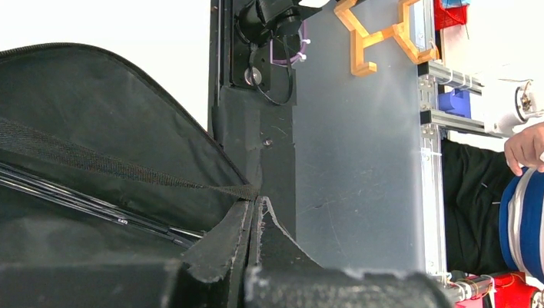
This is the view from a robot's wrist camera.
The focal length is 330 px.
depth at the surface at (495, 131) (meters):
0.916
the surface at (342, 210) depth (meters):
0.616
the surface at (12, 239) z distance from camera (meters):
0.306
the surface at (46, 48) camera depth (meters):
0.358
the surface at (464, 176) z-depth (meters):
1.014
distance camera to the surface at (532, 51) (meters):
1.914
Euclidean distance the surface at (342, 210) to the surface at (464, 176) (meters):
0.606
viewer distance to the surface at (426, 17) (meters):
0.822
